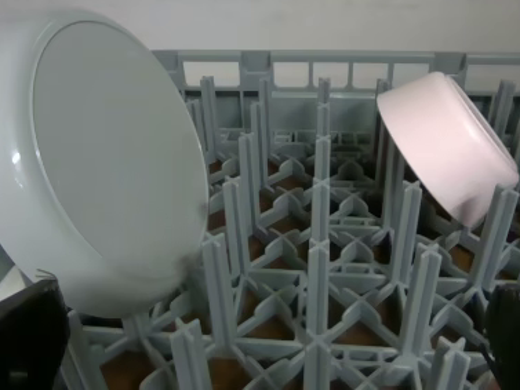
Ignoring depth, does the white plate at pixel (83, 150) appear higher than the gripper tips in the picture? yes
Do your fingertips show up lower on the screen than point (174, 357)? no
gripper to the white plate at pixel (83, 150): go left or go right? left
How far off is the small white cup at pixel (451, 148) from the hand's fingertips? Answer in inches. 9.0
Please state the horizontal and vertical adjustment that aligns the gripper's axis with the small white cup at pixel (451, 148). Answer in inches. 4.4 right, 2.1 down
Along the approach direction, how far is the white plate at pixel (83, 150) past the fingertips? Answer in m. 0.125
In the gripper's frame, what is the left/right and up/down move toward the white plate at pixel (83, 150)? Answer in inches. 3.8 left, 1.0 down
